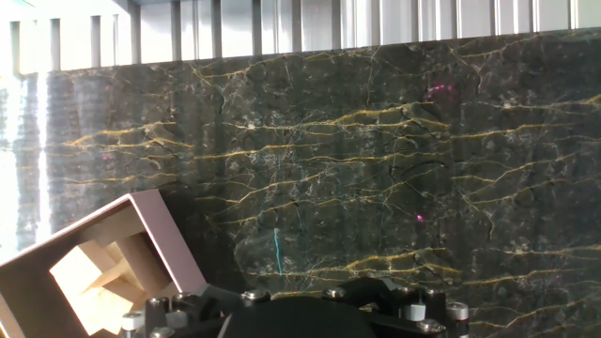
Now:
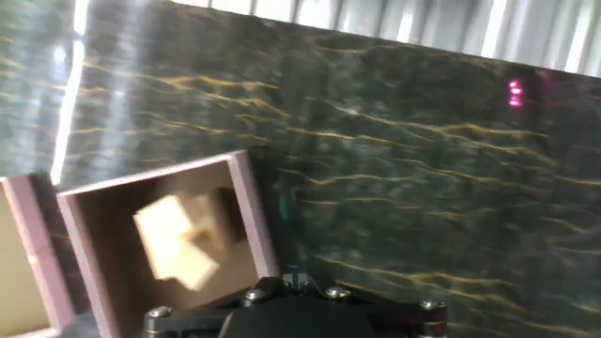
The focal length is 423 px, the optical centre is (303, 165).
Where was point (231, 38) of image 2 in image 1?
[121, 89]
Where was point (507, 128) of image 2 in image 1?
[395, 105]
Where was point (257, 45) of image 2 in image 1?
[147, 89]
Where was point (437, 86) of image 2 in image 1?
[321, 84]
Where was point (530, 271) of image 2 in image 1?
[456, 232]
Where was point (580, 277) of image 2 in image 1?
[505, 225]
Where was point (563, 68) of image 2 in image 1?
[429, 38]
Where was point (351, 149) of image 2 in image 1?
[259, 162]
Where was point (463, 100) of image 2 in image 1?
[348, 91]
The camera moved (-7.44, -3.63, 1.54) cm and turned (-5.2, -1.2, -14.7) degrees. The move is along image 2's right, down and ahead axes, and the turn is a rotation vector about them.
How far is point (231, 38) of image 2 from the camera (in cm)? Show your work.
In image 1: (121, 89)
Lens distortion: small
Corrected for the turn = (121, 89) rotated by (5.2, 1.2, 14.7) degrees = (157, 6)
Parallax in x = 157 - 231 = -74 px
Pixels from centre = 157 - 303 = -146 px
Depth = (focal length * move right - pixels from centre * move ahead) / parallax = (423 * (-7.44) - (-146) * 1.54) / (-74) = (-3147.12 - (-224.84)) / (-74) = -2922.28 / (-74) = 39.5 cm
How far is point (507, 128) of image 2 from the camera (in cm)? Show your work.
In image 1: (395, 105)
Lens distortion: small
Corrected for the turn = (395, 105) rotated by (5.2, 1.2, 14.7) degrees = (423, 92)
Parallax in x = 423 - 507 = -84 px
Pixels from centre = 423 - 303 = 120 px
Depth = (focal length * move right - pixels from centre * move ahead) / parallax = (423 * (-7.44) - 120 * 1.54) / (-84) = (-3147.12 - 184.8) / (-84) = -3331.92 / (-84) = 39.7 cm
